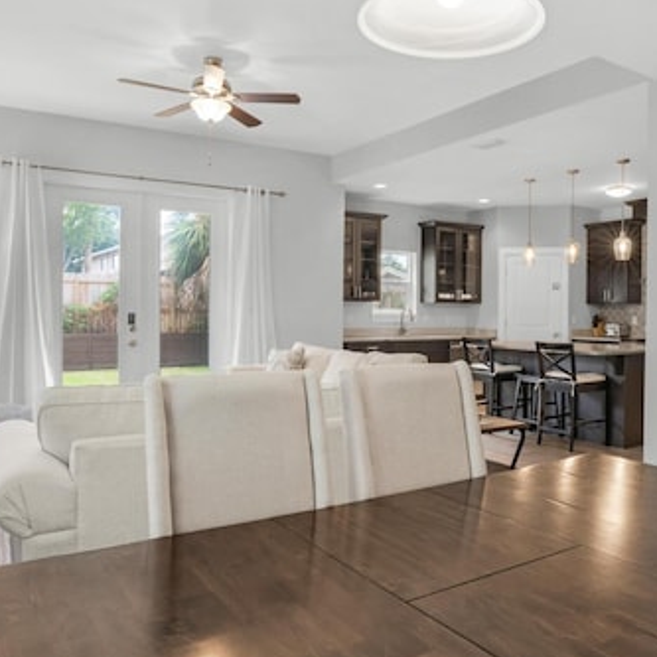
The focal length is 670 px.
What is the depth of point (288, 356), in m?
5.141
